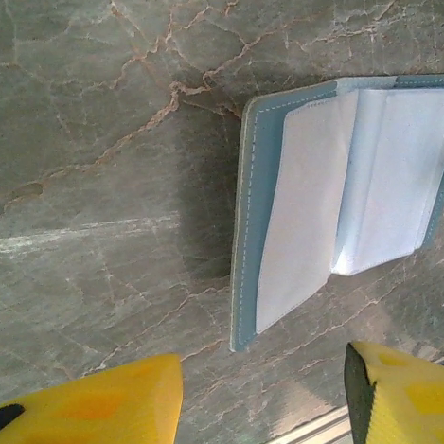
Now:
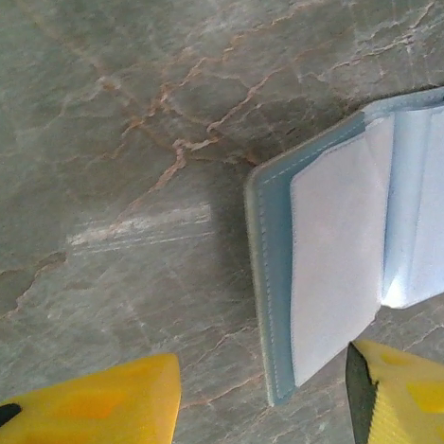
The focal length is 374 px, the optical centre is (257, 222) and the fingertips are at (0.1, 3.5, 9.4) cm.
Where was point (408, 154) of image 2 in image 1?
[366, 129]
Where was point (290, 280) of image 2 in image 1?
[268, 216]
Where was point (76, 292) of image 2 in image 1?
[46, 231]
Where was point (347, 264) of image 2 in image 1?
[314, 220]
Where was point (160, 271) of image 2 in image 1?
[137, 217]
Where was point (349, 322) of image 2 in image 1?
[306, 280]
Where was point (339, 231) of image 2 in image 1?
[310, 180]
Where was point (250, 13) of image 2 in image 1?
out of view
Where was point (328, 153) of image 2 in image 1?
[310, 106]
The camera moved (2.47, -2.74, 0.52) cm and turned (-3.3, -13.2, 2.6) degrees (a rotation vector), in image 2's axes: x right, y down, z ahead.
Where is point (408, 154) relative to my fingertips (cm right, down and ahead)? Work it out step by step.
Match in image 1: (366, 129)
Lens distortion: small
Without the rotation = (366, 129) rotated by (3.3, 13.2, -2.6) degrees = (466, 87)
Disparity in y = 87 - 154 = -67 px
Pixels from centre = 87 - 222 = -135 px
Depth = (focal length * move down - pixels from centre * move ahead) / disparity = (374 * (-2.74) - (-135) * 0.52) / (-67) = (-1024.76 - (-70.2)) / (-67) = -954.56 / (-67) = 14.2 cm
Right of the camera = (x - centre x) * depth / focal length = (408 - 257) * 14.2 / 374 = 5.7 cm
Down from the camera = (y - centre y) * depth / focal length = (154 - 222) * 14.2 / 374 = -2.6 cm
Offset = (right, down, depth) - fingertips = (5.7, -2.6, 14.2) - (0.1, 3.5, 9.4) = (5.6, -6.1, 4.8) cm
Would the fingertips close on that exact spot? no
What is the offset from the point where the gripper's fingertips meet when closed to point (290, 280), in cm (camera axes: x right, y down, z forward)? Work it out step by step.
Match in image 1: (268, 216)
Lens distortion: small
Without the rotation = (268, 216) rotated by (3.3, 13.2, -2.6) degrees = (356, 191)
Disparity in y = 191 - 280 = -89 px
Pixels from centre = 191 - 222 = -31 px
Depth = (focal length * move down - pixels from centre * move ahead) / disparity = (374 * (-2.74) - (-31) * 0.52) / (-89) = (-1024.76 - (-16.12)) / (-89) = -1008.64 / (-89) = 11.3 cm
Right of the camera = (x - centre x) * depth / focal length = (290 - 257) * 11.3 / 374 = 1.0 cm
Down from the camera = (y - centre y) * depth / focal length = (280 - 222) * 11.3 / 374 = 1.8 cm
Offset = (right, down, depth) - fingertips = (1.0, 1.8, 11.3) - (0.1, 3.5, 9.4) = (0.9, -1.7, 1.9) cm
Would the fingertips close on that exact spot? no
